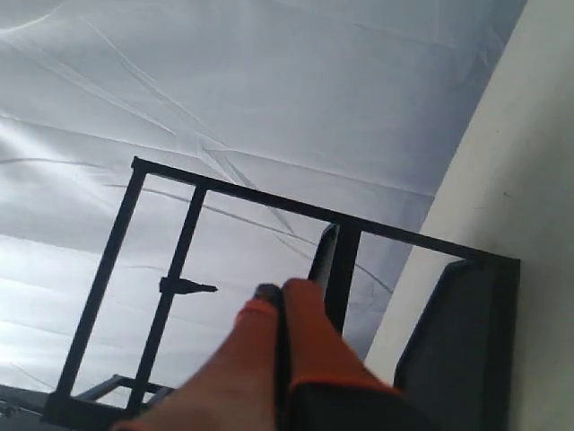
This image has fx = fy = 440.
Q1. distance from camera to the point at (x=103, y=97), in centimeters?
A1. 74.5 centimeters.

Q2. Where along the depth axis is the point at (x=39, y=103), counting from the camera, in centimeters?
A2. 75.8 centimeters.

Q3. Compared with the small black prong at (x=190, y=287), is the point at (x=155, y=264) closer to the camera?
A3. No.

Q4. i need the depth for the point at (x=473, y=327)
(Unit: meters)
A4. 0.461 meters.

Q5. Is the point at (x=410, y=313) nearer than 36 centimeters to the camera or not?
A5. No.

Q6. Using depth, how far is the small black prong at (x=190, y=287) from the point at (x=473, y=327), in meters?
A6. 0.291 meters.

